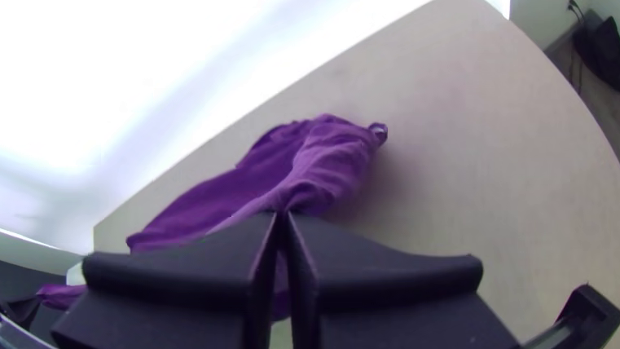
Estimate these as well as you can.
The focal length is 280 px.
- For this image, determine the depth of the spot at pixel (363,24). In cm, please. No need to be exact. Number only.
= 50
- What's the camera depth reading for the spot at pixel (403,112), in cm? No need to be exact. Number only.
= 38
- From where this photo was taken, how far away is the spot at pixel (353,244), in cm? No need to be exact. Number only.
= 7
- Distance from the spot at pixel (373,100) to the spot at pixel (248,235), in cm? No need to be exact. Number only.
= 38
- is the spot at pixel (216,223) further away than 22cm from cam
= Yes
- What's the z-distance of the spot at pixel (413,57) from the camera, in cm? No need to be exact. Number only.
= 40
- Estimate the distance from the camera to the spot at pixel (373,100). In cm, please. No need to be exact. Number only.
= 41
- What depth would a depth sensor at the camera report for the spot at pixel (248,235), in cm? No need to be exact. Number only.
= 7
